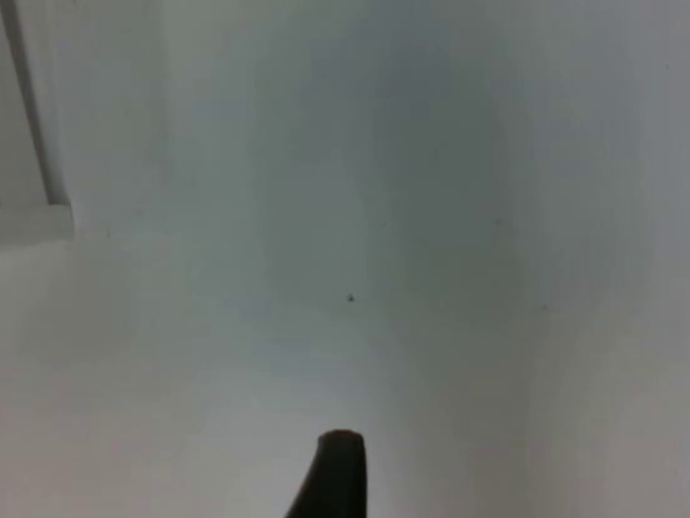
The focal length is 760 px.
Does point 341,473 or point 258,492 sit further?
point 258,492

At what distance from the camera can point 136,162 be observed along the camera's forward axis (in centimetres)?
30.5

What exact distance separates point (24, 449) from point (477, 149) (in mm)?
215

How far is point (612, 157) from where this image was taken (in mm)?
298

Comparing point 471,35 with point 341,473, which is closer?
point 341,473

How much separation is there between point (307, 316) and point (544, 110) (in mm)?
122

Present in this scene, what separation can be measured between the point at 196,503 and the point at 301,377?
0.064 metres

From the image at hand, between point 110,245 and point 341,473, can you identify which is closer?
point 341,473

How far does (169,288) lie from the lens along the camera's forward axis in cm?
30.2

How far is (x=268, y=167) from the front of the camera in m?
0.303

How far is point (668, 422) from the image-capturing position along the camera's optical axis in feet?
0.960

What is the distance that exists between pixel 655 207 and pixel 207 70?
0.183 meters

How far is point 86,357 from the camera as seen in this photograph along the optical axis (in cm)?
30.2

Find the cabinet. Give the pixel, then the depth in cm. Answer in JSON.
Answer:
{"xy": [6, 221], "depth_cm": 26.1}

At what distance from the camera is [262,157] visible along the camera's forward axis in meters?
0.303

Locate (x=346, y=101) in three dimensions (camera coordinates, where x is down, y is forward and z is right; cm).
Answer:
(-6.2, 30.3, 0.0)

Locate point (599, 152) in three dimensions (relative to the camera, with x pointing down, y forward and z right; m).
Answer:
(-0.041, 0.299, 0.098)

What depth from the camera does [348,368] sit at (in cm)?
29.8
